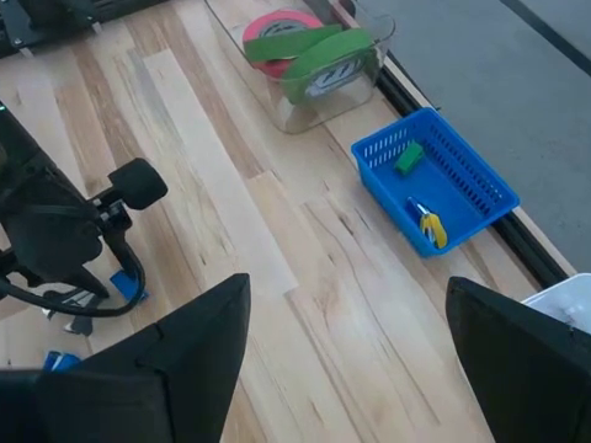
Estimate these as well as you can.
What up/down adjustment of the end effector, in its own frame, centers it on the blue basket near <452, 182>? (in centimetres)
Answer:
down: 6.7 cm
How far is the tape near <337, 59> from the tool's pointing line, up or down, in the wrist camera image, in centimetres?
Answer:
up: 6.9 cm
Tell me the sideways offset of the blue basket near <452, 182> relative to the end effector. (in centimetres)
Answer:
right: 15.6 cm
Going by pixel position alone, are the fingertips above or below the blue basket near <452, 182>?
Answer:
below
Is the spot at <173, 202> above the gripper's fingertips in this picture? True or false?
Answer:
true
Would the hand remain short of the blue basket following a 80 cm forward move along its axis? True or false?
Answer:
false
